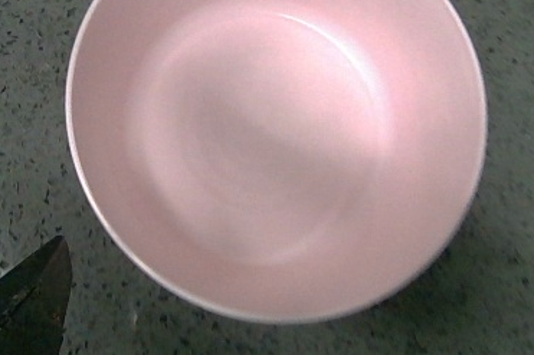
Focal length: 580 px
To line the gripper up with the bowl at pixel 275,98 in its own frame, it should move 0.001 m to the right and 0.026 m down.
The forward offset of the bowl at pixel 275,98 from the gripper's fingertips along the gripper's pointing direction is 0.108 m.
